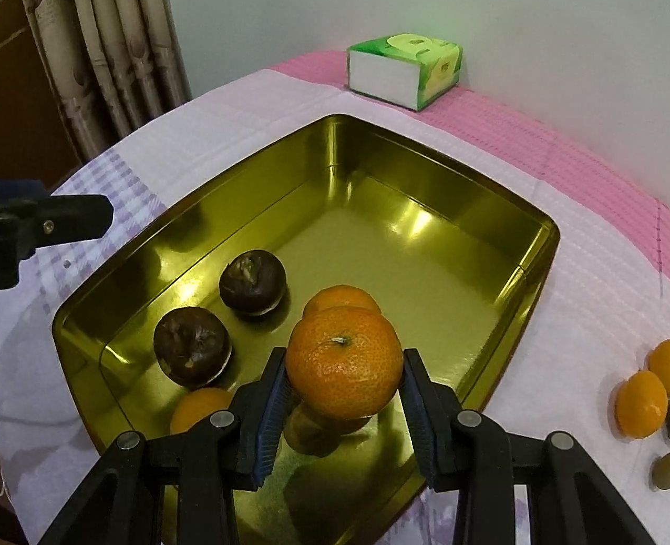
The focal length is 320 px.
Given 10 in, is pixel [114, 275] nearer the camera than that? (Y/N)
Y

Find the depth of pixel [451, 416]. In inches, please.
3.0

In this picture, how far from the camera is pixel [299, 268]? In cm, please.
19.4

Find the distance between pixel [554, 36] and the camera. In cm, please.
23.3

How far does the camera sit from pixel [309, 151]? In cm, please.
22.1

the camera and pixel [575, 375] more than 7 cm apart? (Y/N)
Y

